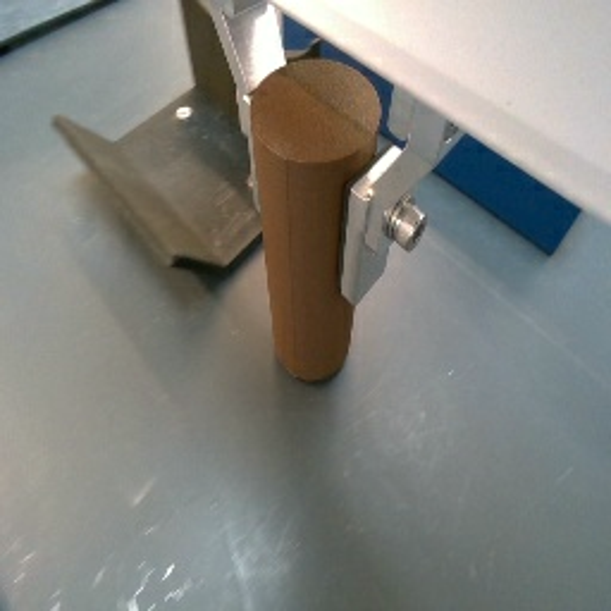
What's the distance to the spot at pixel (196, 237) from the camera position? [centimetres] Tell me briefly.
Looking through the camera, the spot at pixel (196, 237) is about 21.7 cm away.

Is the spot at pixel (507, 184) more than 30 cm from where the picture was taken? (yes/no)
No

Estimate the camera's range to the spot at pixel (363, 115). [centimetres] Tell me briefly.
The distance between the lens and the spot at pixel (363, 115) is 11.0 cm.

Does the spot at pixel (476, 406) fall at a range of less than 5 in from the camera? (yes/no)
No

